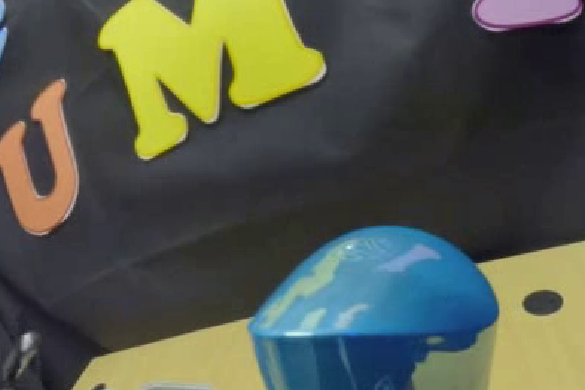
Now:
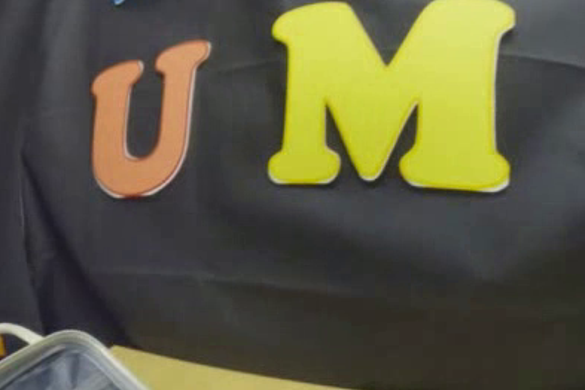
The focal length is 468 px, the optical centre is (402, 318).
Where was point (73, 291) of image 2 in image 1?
[45, 328]
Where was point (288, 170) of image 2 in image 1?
[150, 145]
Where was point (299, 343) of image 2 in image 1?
[221, 283]
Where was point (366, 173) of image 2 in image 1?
[208, 117]
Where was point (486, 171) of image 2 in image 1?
[303, 67]
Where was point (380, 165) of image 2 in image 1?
[215, 105]
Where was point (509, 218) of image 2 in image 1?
[340, 96]
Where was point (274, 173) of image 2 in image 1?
[142, 153]
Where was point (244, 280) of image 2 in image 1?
[154, 247]
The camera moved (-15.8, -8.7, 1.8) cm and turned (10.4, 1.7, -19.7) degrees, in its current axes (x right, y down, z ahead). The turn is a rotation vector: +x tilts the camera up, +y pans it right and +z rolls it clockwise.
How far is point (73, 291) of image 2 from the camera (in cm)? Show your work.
In image 1: (45, 328)
Lens distortion: too large to triangulate
Depth by eye: about 92.7 cm
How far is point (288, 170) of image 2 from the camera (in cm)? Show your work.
In image 1: (150, 145)
Lens distortion: too large to triangulate
Depth by eye: about 66.9 cm
